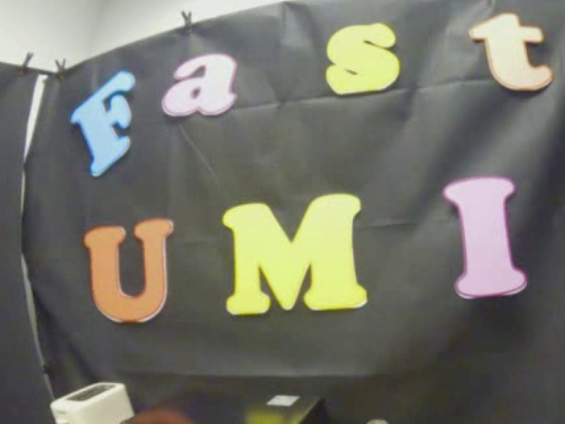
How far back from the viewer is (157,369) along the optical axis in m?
0.997

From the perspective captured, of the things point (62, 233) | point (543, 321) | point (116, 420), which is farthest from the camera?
point (62, 233)

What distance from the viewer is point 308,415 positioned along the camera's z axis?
0.656 metres

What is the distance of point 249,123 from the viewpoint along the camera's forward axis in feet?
3.684

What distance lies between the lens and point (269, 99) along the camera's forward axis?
1.137m

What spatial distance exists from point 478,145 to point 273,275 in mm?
607

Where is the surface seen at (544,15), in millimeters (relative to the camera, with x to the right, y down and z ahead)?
(680, -701, 931)

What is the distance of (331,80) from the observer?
1.103 meters

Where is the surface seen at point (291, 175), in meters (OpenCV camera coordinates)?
(0.021, -0.104, 1.072)

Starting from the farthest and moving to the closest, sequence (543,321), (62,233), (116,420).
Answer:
(62,233)
(116,420)
(543,321)

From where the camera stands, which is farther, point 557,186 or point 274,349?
point 274,349

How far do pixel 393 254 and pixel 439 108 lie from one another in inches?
16.83

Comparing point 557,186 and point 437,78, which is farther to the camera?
point 437,78

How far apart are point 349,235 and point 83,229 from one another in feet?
2.326

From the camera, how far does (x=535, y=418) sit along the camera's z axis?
2.352 ft

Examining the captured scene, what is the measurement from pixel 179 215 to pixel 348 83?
578 mm

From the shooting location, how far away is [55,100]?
113.5 centimetres

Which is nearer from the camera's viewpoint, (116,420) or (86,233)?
(116,420)

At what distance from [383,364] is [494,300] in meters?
0.301

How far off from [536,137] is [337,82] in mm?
536

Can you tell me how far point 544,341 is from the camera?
0.752 meters

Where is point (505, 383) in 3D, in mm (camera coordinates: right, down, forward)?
(483, 424, 765)

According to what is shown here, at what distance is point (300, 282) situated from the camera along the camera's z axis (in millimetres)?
993
